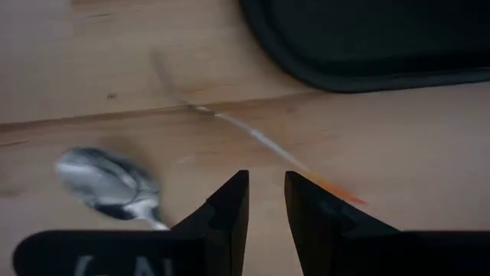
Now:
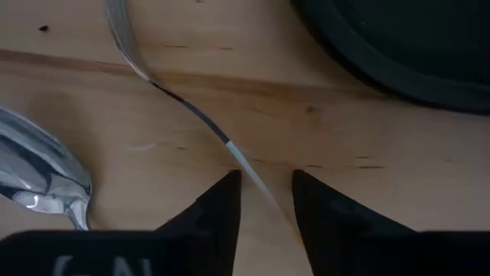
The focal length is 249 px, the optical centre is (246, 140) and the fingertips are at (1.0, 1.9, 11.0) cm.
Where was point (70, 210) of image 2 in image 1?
[144, 212]
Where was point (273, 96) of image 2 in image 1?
[264, 107]
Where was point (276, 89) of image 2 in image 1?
[265, 102]
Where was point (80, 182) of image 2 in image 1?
[152, 190]
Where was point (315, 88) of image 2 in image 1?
[288, 96]
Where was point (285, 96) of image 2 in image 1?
[272, 105]
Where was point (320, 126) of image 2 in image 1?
[296, 118]
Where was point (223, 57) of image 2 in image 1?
[228, 90]
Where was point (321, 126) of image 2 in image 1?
[297, 118]
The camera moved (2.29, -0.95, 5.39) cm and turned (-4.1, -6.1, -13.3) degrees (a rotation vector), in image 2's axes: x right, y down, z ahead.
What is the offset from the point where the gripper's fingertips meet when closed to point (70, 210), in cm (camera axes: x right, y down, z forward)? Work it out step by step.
Match in image 1: (144, 212)
Lens distortion: small
Without the rotation = (144, 212) rotated by (4.1, 6.1, 13.3) degrees = (164, 170)
Shift in x = 164 - 70 = 94 px
Pixels from centre = 164 - 246 = -82 px
Depth = (focal length * move right - pixels from centre * move ahead) / shift = (249 * 2.29 - (-82) * 5.39) / 94 = (570.21 - (-441.98)) / 94 = 1012.19 / 94 = 10.8 cm
Right of the camera ≈ -7.8 cm
Down from the camera ≈ 3.1 cm
From the fingertips = (right, down, depth) - fingertips = (-7.8, 3.1, 10.8) - (1.0, 1.9, 11.0) = (-8.8, 1.2, -0.2) cm
Between the fingers? no
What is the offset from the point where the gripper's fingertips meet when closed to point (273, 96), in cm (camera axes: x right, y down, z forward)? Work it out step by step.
Match in image 1: (264, 107)
Lens distortion: small
Without the rotation = (264, 107) rotated by (4.1, 6.1, 13.3) degrees = (301, 96)
Shift in x = 301 - 273 = 28 px
Pixels from centre = 301 - 246 = 55 px
Depth = (focal length * move right - pixels from centre * move ahead) / shift = (249 * 2.29 - 55 * 5.39) / 28 = (570.21 - 296.45) / 28 = 273.76 / 28 = 9.8 cm
Right of the camera = (x - centre x) * depth / focal length = (273 - 246) * 9.8 / 249 = 1.1 cm
Down from the camera = (y - centre y) * depth / focal length = (96 - 140) * 9.8 / 249 = -1.7 cm
From the fingertips = (right, down, depth) - fingertips = (1.1, -1.7, 9.8) - (1.0, 1.9, 11.0) = (0.1, -3.6, -1.2) cm
Between the fingers? no
